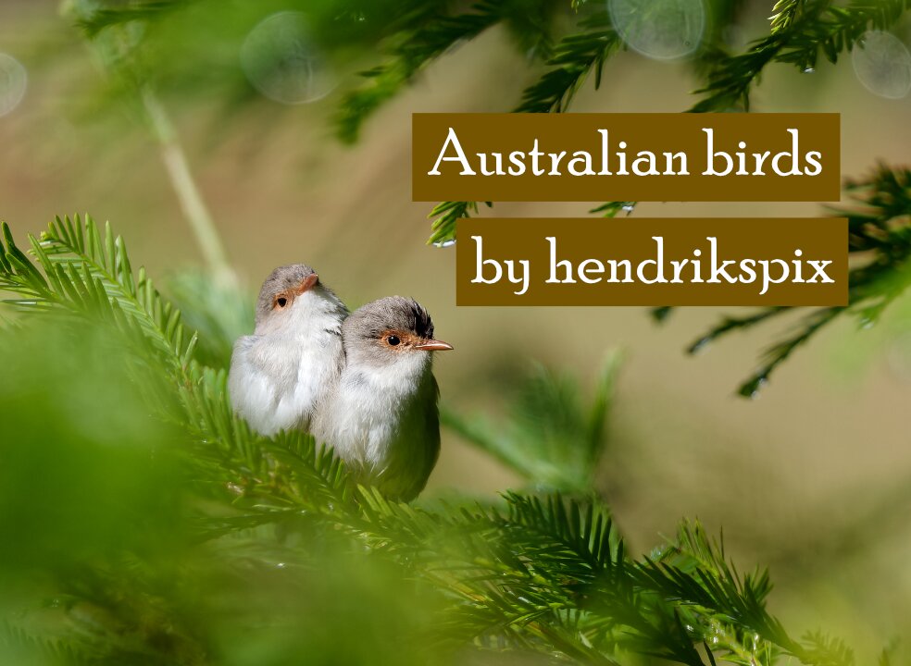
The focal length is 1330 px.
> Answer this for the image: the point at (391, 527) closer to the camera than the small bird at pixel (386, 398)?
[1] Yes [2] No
[1]
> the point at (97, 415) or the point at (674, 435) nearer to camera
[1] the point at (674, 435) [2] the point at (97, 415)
[2]
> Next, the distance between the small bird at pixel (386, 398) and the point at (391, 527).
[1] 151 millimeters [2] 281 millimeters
[1]
